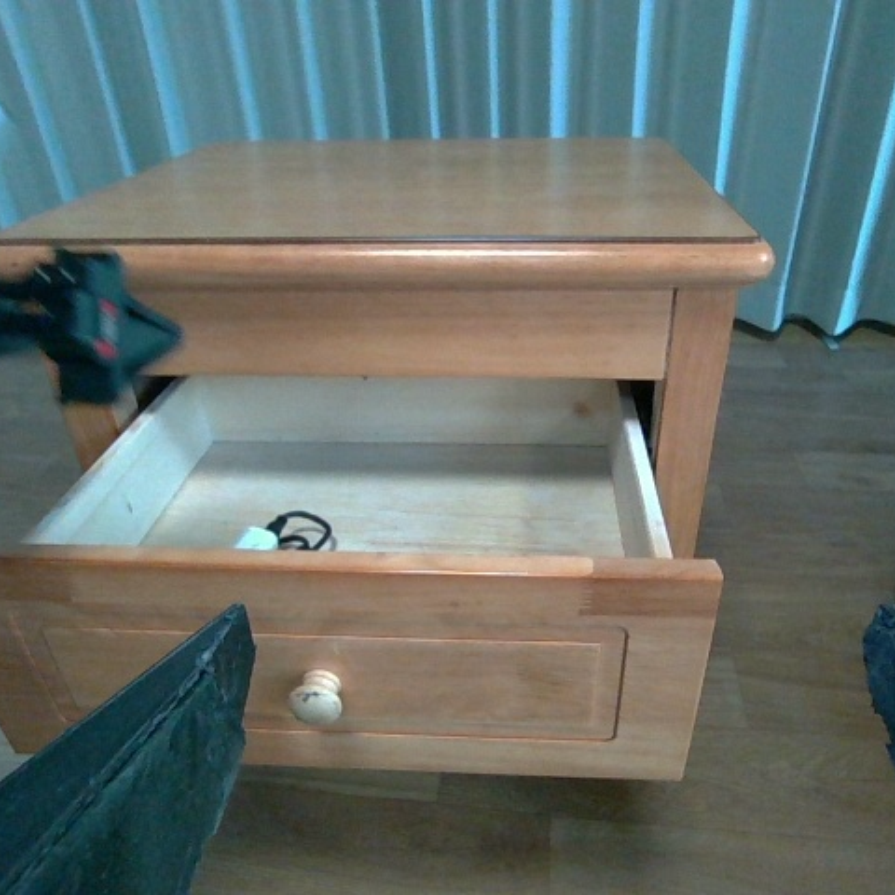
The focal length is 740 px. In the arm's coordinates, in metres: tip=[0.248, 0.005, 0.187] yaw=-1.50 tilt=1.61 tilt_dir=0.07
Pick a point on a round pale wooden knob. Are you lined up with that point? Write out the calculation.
Round pale wooden knob: pixel (317, 698)
Spot straight below the gripper: below the picture
Error right in the picture ≈ -0.091 m
Error up in the picture ≈ 0.173 m
Picture right, in the arm's axes = (cos(yaw), sin(yaw)) = (cos(-1.50), sin(-1.50)) = (0.071, -0.997)
Picture up, in the arm's axes = (-sin(yaw), cos(yaw)) = (0.997, 0.071)
Move = error right × picture right + error up × picture up = -0.091 × (0.071, -0.997) + 0.173 × (0.997, 0.071) = (0.166, 0.103) m
Goal = tip + move = (0.248, 0.005) + (0.166, 0.103) = (0.414, 0.108) m
Distance to move = √(0.166² + 0.103²) = 0.195 m
Lined up (within 0.02 m)? 0.195 ≥ 0.02, so no
